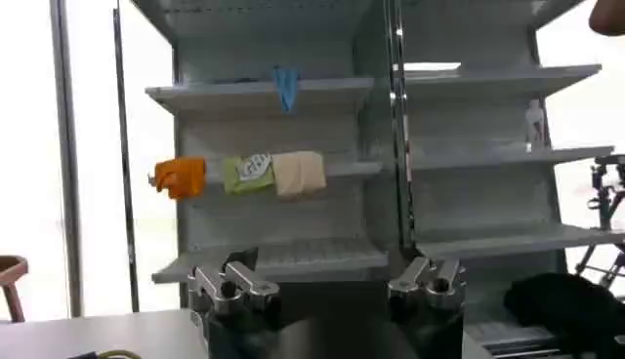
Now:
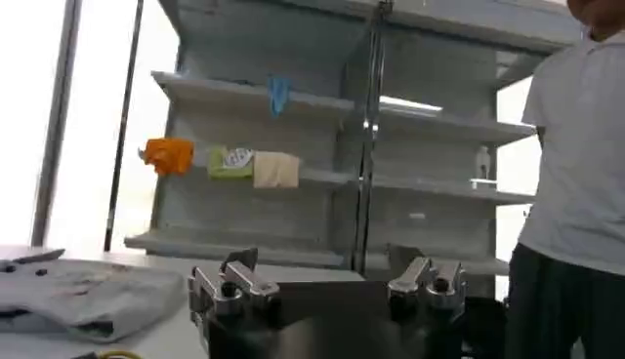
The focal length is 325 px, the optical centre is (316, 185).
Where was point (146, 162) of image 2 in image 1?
[159, 189]
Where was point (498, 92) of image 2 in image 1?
[538, 31]
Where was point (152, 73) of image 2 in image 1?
[147, 90]
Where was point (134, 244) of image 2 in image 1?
[163, 278]
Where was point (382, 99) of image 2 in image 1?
[406, 66]
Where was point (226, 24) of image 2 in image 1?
[215, 21]
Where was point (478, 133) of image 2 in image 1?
[521, 85]
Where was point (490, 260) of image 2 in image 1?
[555, 231]
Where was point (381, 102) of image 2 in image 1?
[405, 71]
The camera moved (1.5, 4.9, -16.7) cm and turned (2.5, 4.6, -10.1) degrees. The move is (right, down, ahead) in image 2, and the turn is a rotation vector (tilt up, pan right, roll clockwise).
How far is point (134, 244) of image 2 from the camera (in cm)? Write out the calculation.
Match in image 1: (163, 278)
Lens distortion: small
Without the rotation = (163, 278) rotated by (-2.5, -4.6, 10.1) degrees = (111, 266)
Shift in x = 111 − 134 = -23 px
Pixels from centre = 111 − 316 = -205 px
Depth = (focal length × move right − pixels from centre × move ahead) ÷ shift = (325 × 1.5 − (-205) × (-16.7)) ÷ (-23) = (487.5 − 3423.5) ÷ (-23) = -2936 ÷ (-23) = 127.7 cm
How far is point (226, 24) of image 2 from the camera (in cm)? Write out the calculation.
Match in image 1: (215, 21)
Lens distortion: small
Without the rotation = (215, 21) rotated by (-2.5, -4.6, 10.1) degrees = (218, 17)
Shift in x = 218 − 226 = -8 px, too small to triangulate
Depth ≈ 163.7 cm
